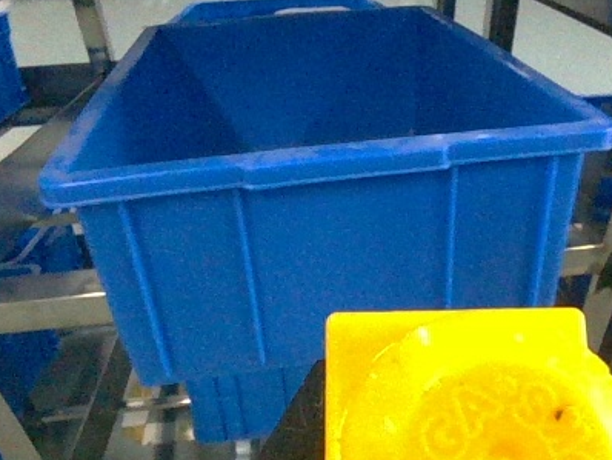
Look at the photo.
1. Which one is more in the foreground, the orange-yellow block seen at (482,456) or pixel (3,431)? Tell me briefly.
The orange-yellow block seen at (482,456).
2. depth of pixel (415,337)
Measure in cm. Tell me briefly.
Around 6.9 centimetres.
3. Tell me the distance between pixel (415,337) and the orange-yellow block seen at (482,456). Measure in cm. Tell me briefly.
~1.5 centimetres
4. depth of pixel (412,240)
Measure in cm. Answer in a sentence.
It's 40.9 centimetres away.
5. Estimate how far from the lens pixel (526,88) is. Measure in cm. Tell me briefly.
Roughly 47.4 centimetres from the viewpoint.
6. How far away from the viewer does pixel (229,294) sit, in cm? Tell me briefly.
About 41.7 centimetres.
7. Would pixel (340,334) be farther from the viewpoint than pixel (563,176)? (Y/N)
N
